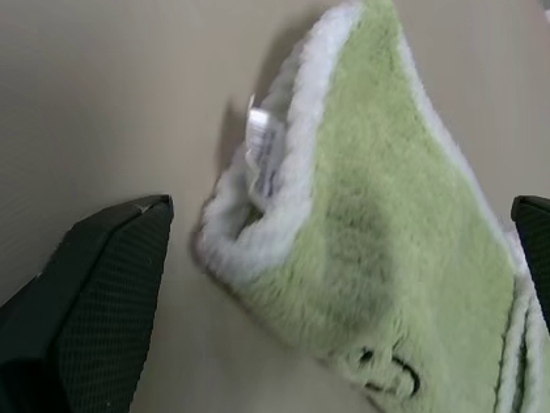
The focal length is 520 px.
Q1. I'd like the distance from the camera to point [220, 106]. (Unit: inches) Round it.
A1. 4

Q2. How far is point [22, 83] to point [284, 25]? (Unit: inches) Round it.
A2. 3

Q3. Guess how far point [328, 203] is from the lens. (Unit: inches) Round it.
A3. 5

Q4. What's the z-distance of point [240, 365] from the camera? (Unit: inches) Round it.
A4. 4

Q5. Do you think point [262, 24] or point [34, 165] is closer to the camera?
A5. point [34, 165]

Q6. Where along the depth axis is point [284, 25], counting from the camera? (Unit: inches) Round it.
A6. 5

